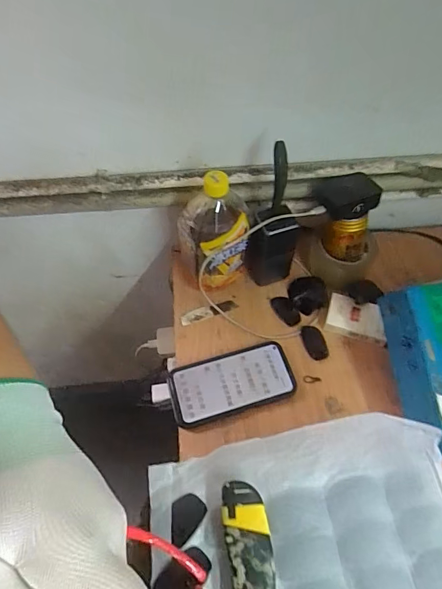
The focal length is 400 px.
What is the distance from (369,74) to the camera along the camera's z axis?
446 mm

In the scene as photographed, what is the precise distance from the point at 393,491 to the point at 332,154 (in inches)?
17.54

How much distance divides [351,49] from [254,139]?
176mm

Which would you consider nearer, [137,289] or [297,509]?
[297,509]

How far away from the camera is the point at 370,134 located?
559mm

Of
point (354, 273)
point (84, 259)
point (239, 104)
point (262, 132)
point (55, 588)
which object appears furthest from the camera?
point (84, 259)

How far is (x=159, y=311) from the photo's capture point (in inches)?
35.15

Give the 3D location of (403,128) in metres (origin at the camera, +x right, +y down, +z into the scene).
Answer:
(0.259, -0.236, 0.554)

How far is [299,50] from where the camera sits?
1.262 ft

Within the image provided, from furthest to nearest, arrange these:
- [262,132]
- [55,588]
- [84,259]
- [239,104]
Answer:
[84,259] → [262,132] → [239,104] → [55,588]

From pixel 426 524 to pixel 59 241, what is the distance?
0.608m

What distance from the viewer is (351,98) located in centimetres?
48.4

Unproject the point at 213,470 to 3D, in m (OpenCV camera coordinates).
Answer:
(-0.007, 0.170, 0.399)

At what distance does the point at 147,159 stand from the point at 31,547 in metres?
0.482

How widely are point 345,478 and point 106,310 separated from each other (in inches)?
25.19

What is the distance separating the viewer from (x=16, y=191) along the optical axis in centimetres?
54.3

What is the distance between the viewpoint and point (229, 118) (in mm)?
507

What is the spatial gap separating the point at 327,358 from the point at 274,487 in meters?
0.229

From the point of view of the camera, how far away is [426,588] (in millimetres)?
351

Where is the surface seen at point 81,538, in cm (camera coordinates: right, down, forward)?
(-6.1, 10.7, 18.5)

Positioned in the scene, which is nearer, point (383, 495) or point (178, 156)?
point (383, 495)

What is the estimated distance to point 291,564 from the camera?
1.187 ft
